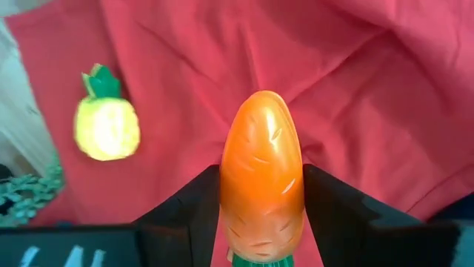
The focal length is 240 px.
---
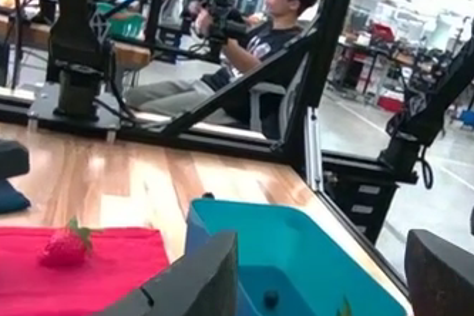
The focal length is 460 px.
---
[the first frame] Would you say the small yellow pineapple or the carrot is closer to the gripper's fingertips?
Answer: the carrot
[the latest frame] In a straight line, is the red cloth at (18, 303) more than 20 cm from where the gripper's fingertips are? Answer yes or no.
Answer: yes
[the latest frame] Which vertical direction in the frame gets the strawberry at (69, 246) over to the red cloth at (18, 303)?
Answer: down
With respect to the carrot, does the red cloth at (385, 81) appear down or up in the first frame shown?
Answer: up
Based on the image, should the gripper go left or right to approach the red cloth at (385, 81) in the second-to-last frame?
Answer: right
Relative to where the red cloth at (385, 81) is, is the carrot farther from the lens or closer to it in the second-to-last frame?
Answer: closer
